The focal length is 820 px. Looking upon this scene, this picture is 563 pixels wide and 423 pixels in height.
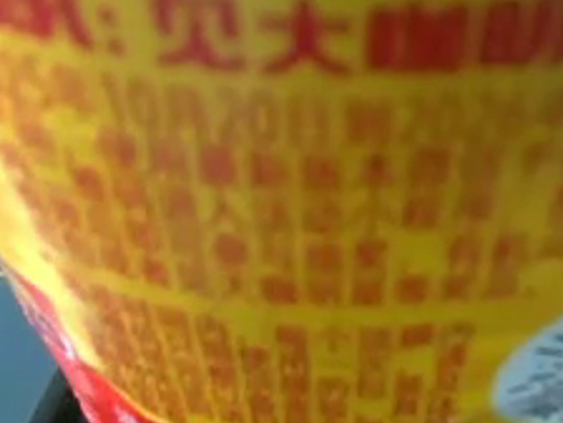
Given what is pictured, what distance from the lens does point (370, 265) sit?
41 mm

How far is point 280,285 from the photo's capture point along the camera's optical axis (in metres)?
0.04

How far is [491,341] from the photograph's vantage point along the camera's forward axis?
4.6cm

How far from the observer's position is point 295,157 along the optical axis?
0.04 m

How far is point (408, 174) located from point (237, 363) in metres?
0.02

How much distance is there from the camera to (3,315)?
15.15 inches

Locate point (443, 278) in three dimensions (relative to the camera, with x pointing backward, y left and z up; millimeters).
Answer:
(-42, -8, -3)

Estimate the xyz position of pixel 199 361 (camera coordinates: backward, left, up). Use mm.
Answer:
(-49, 5, -9)

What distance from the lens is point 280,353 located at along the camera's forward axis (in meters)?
0.05

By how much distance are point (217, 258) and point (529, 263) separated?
1.6 centimetres

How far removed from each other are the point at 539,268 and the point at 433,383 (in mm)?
10

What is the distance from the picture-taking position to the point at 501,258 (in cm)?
4.1

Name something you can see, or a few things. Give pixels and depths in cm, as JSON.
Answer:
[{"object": "held noodle cup", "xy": [353, 149], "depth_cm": 3.7}]

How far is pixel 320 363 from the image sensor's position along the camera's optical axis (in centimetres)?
4.7
